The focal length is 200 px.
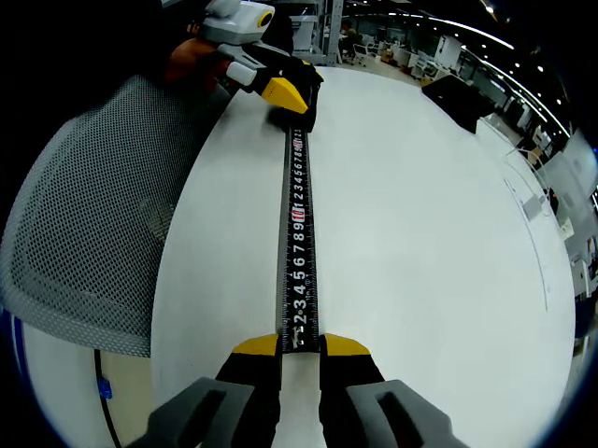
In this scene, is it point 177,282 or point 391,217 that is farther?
point 391,217

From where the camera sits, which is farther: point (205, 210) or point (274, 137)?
point (274, 137)

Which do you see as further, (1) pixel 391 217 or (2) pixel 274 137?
(2) pixel 274 137

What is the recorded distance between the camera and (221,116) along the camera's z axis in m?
0.252

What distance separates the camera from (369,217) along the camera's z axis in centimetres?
17.5

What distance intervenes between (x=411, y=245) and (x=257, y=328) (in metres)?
0.150

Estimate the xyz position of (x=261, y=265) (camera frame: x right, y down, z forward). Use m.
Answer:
(-0.031, 0.023, 0.151)

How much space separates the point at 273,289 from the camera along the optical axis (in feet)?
0.468

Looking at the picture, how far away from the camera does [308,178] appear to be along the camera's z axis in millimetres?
186

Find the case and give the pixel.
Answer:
(309, 119)

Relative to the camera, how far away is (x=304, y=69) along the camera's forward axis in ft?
0.609

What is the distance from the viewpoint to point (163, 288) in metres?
0.136

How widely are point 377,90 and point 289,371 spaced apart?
0.508 m

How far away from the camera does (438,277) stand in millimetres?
150

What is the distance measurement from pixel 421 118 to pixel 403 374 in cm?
42.0

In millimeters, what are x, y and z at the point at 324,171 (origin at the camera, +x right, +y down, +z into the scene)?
(25, -68, 198)

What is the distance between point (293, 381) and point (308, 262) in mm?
89

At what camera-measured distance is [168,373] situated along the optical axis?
104 mm
